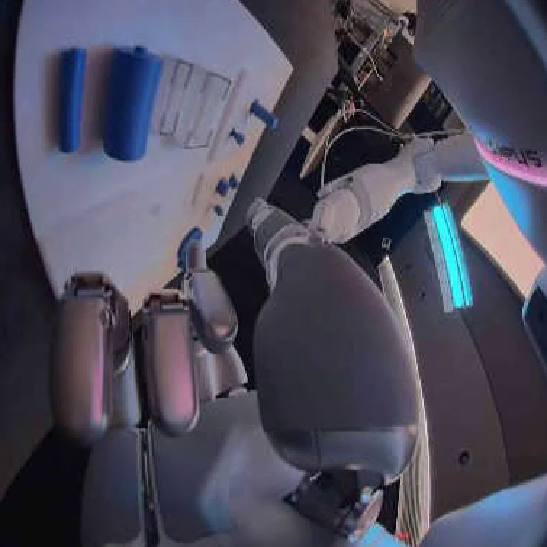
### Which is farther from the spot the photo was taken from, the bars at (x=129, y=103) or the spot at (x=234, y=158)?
The spot at (x=234, y=158)

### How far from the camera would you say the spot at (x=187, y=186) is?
24.5cm

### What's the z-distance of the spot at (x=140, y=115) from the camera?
8.8cm

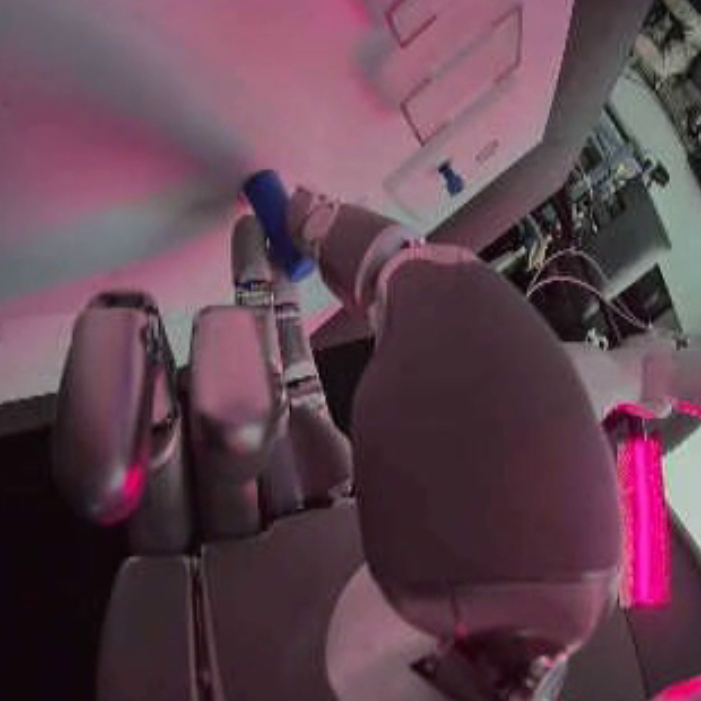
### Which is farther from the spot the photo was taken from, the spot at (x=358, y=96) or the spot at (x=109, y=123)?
The spot at (x=358, y=96)

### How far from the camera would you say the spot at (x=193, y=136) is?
9.5cm

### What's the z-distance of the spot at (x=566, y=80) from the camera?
19.0cm

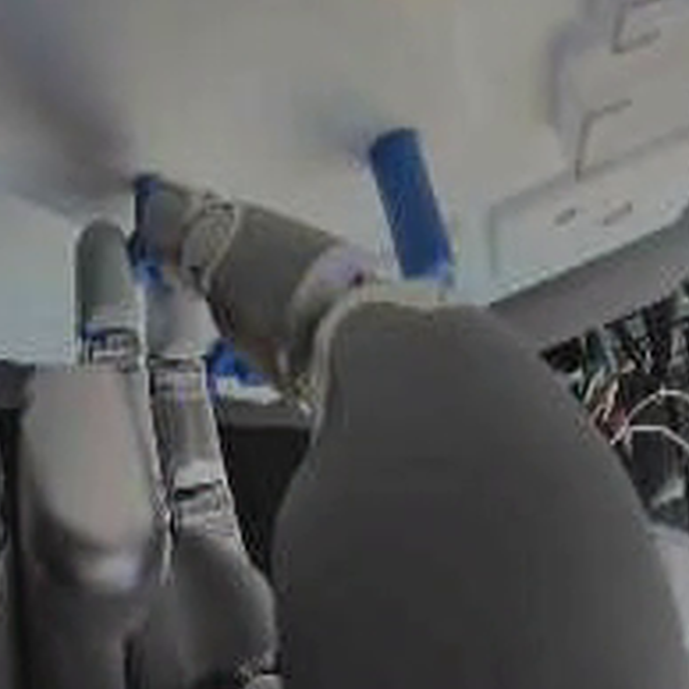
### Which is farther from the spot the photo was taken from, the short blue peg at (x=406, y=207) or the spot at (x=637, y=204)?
The spot at (x=637, y=204)

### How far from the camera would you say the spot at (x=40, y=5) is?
7.6cm

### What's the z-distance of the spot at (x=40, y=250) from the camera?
14.3cm

